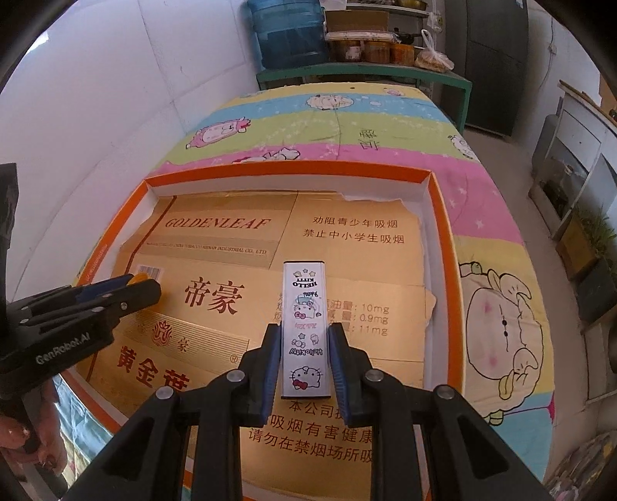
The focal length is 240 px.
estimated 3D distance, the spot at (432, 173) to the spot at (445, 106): 217.4 centimeters
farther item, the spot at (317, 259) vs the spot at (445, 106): the spot at (445, 106)
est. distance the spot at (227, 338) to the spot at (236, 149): 25.4 centimeters
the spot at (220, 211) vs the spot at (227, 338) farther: the spot at (220, 211)
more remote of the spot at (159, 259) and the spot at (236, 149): the spot at (236, 149)
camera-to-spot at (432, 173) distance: 15.4 centimeters
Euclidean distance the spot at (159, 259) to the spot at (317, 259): 13.5 centimeters
